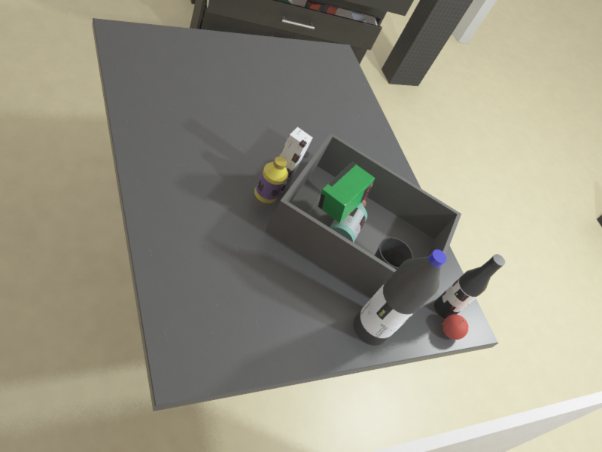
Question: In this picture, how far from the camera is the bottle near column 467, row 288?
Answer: Maybe 4.3 feet.

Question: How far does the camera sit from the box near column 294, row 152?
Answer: Depth: 4.5 feet.

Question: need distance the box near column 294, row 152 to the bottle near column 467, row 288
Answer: Straight line: 1.7 feet.

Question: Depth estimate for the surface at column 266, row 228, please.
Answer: 4.5 feet or so.

